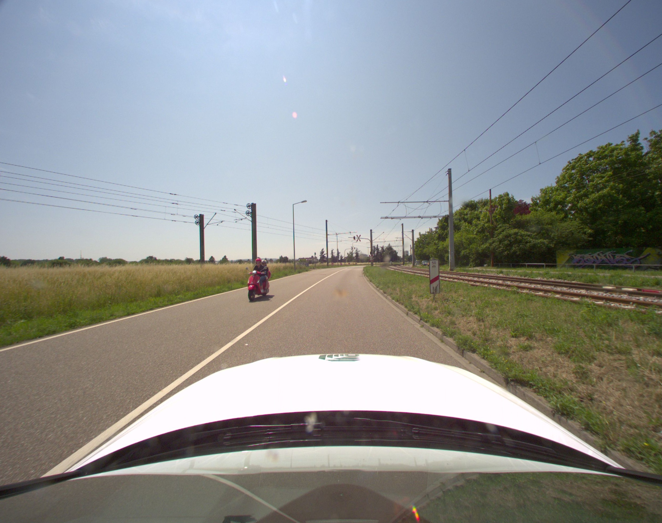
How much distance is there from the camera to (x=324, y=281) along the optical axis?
1769 centimetres

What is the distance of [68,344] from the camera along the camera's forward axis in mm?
4737

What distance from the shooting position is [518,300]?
5.23 meters

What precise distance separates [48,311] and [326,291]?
9122mm

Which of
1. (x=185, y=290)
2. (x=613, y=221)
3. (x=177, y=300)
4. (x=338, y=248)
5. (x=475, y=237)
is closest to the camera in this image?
(x=177, y=300)

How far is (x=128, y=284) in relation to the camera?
10994 mm

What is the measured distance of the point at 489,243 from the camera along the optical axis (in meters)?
31.5

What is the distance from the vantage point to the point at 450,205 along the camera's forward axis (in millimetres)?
26835

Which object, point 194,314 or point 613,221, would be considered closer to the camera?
point 194,314

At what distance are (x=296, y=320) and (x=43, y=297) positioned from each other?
7275 millimetres

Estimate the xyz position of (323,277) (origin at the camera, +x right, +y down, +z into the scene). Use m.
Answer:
(-1.07, 1.52, 21.62)

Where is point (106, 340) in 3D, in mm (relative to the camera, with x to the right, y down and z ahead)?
(-4586, 1585, 4955)

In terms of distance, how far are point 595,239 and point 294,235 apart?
1403 inches

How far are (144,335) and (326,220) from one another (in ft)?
172

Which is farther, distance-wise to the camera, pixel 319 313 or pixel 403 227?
pixel 403 227

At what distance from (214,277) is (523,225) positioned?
34.4 meters

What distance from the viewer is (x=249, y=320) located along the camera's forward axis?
642 cm

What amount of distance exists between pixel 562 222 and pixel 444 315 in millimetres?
33257

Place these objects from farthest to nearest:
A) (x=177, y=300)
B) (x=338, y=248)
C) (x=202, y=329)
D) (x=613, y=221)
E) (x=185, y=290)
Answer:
(x=338, y=248), (x=613, y=221), (x=185, y=290), (x=177, y=300), (x=202, y=329)

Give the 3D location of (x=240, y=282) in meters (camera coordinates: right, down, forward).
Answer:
(-6.03, 1.39, 15.69)

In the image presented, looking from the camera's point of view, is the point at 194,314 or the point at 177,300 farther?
the point at 177,300

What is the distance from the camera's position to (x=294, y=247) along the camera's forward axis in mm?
29959

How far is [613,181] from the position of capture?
29838mm
